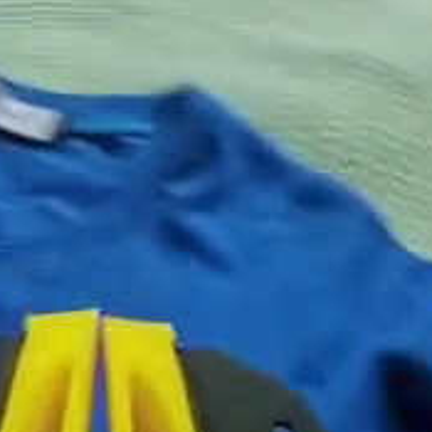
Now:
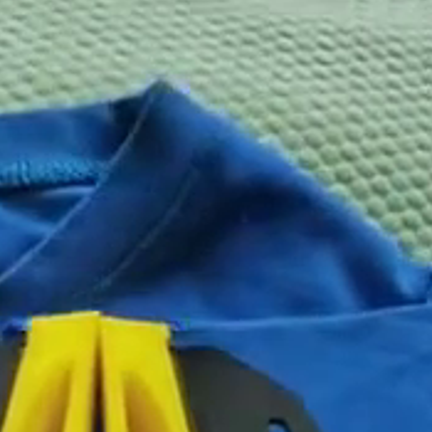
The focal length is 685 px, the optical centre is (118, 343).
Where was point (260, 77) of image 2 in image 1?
[265, 81]
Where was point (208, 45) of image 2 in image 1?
[236, 60]
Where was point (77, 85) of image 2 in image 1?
[149, 80]
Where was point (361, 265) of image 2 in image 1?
[308, 195]
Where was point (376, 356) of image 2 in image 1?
[308, 249]
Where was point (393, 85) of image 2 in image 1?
[359, 88]
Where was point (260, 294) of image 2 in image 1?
[239, 206]
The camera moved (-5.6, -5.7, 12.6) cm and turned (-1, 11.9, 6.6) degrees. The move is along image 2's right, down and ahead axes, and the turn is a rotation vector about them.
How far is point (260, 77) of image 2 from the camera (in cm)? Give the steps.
Same point in image 1: (265, 81)
Lens distortion: too large to triangulate
Depth by eye ~ 20.9 cm
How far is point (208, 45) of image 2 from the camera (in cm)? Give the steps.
Same point in image 1: (236, 60)
Lens distortion: too large to triangulate
Depth by eye ~ 21.2 cm
